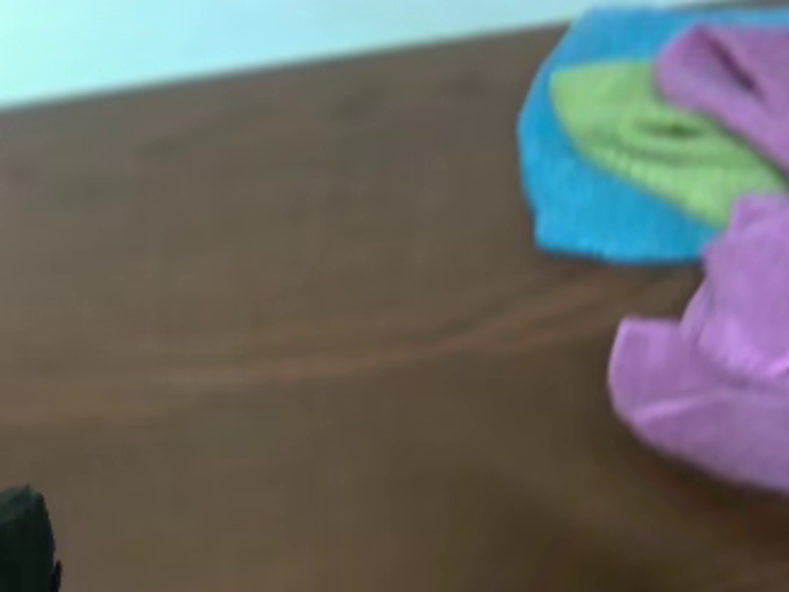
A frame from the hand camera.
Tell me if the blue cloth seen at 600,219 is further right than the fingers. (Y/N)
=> Y.
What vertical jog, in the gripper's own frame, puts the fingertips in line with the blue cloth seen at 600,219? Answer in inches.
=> 3.5 in down.
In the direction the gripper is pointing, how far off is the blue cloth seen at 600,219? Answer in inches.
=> 13.9 in.
